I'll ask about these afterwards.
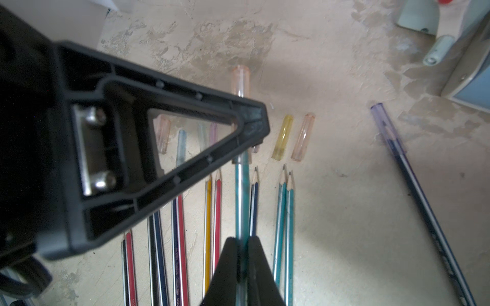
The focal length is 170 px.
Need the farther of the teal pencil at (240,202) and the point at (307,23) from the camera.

the point at (307,23)

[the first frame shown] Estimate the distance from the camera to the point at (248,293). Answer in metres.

0.066 m

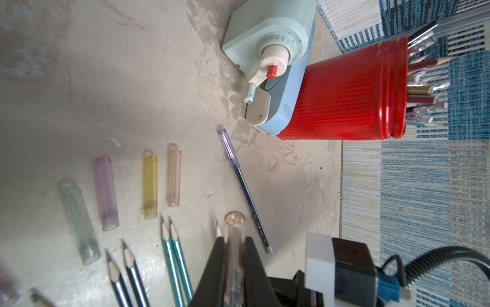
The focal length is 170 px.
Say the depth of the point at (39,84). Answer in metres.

0.099 m

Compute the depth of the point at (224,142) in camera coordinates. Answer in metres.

0.195 m

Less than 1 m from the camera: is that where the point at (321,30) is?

yep

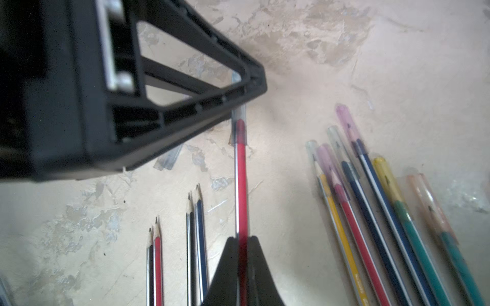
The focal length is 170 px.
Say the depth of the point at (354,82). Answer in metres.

0.172 m

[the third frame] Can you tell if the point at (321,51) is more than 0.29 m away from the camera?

nope

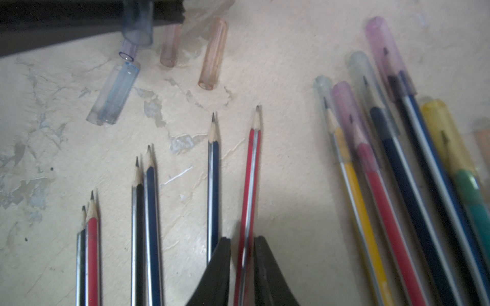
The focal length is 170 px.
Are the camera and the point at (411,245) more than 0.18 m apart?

nope

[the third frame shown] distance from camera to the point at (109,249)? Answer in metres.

0.193 m

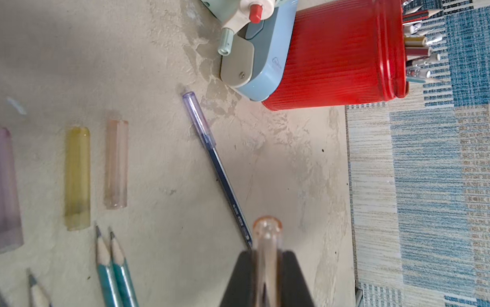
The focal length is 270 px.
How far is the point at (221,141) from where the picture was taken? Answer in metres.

0.245 m

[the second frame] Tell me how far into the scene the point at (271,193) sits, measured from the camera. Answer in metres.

0.271 m

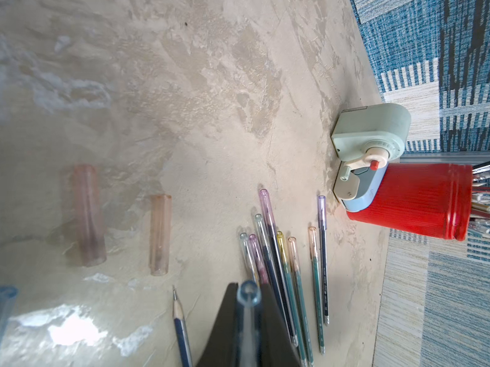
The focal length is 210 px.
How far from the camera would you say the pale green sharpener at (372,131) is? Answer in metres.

0.257 m

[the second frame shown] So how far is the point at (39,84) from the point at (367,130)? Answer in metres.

0.277 m

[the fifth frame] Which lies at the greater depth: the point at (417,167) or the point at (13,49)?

the point at (417,167)

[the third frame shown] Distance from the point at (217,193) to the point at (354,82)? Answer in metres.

0.173 m

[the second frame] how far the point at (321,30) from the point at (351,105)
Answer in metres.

0.360 m

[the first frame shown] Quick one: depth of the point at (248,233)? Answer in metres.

0.100 m

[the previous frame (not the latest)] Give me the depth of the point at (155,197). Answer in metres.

0.188 m

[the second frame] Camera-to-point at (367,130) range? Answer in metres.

0.191 m

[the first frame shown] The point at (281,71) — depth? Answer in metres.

0.213 m

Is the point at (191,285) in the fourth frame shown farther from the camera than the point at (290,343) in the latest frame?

yep

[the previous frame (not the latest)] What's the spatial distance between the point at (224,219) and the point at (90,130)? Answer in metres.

0.133 m

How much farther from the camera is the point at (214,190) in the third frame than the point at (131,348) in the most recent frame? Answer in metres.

0.052 m

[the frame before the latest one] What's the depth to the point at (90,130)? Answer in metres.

0.153 m

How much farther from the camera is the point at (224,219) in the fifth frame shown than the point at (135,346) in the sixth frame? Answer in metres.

0.119 m

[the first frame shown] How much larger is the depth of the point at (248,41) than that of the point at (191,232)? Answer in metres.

0.037 m

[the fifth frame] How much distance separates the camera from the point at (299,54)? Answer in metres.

0.247 m

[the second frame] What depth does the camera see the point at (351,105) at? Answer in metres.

0.187 m

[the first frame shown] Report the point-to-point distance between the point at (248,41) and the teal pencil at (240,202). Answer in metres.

0.221 m

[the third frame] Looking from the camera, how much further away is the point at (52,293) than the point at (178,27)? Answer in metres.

0.118 m

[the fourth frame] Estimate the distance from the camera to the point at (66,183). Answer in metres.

0.139 m

